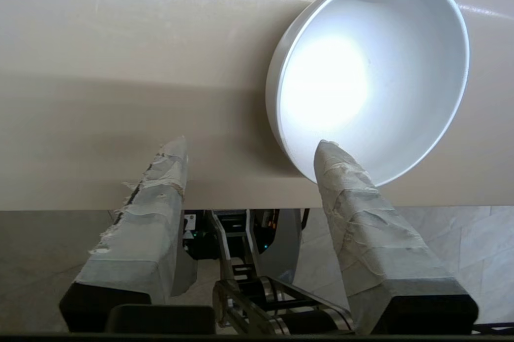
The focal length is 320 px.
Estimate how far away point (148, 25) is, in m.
0.189
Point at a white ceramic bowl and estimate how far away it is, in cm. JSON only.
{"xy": [370, 62], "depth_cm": 21.4}
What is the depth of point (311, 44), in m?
0.204
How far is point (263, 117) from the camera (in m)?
0.231
